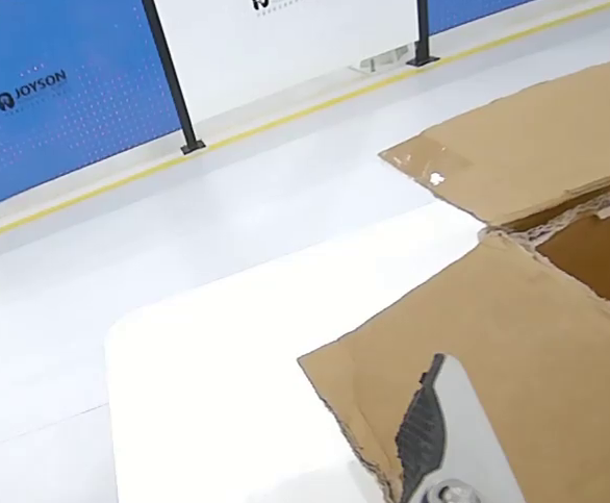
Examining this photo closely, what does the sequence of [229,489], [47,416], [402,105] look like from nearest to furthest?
[229,489] → [47,416] → [402,105]

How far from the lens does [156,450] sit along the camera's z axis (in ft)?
1.251

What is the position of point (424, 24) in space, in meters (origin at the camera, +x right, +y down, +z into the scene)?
(0.646, -1.269, 3.267)

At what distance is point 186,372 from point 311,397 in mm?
122

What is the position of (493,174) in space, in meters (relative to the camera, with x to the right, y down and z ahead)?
(0.104, -0.042, 0.325)

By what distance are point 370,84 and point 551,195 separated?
10.207 ft

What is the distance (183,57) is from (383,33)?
1154 millimetres

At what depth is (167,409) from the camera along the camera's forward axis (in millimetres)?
419

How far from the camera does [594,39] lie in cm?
314.4

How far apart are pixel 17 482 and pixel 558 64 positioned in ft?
10.164

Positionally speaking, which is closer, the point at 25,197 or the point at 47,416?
the point at 47,416

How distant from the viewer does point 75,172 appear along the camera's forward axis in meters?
3.015

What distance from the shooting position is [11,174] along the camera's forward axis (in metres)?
2.624

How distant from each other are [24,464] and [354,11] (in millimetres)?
2840

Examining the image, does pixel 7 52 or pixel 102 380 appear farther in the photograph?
pixel 7 52

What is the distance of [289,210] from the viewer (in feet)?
7.167

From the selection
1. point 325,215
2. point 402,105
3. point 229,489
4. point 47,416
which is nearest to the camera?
point 229,489

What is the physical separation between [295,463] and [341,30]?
10.006ft

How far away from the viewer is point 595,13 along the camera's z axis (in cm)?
351.3

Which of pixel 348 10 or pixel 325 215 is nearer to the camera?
pixel 325 215

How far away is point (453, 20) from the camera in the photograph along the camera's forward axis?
10.934 feet

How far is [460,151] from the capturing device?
0.353 meters

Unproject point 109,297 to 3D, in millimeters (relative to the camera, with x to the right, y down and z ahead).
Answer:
(-759, 169, 1885)
